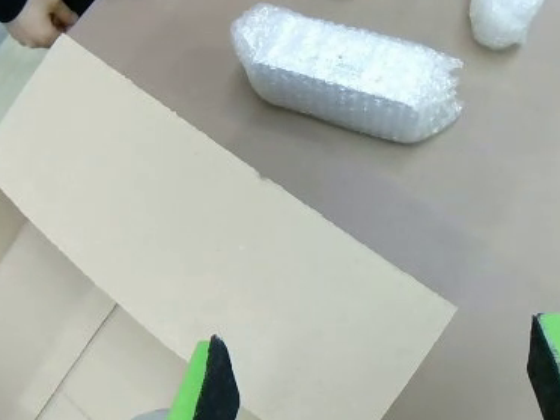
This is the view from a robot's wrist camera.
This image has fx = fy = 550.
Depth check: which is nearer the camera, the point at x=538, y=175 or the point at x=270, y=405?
The point at x=270, y=405.
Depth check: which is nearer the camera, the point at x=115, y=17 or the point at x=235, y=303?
The point at x=235, y=303.
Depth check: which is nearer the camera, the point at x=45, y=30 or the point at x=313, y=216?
The point at x=313, y=216.
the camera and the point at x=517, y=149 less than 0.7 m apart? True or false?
True.
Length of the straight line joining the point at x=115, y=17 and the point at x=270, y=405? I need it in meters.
0.404 m.
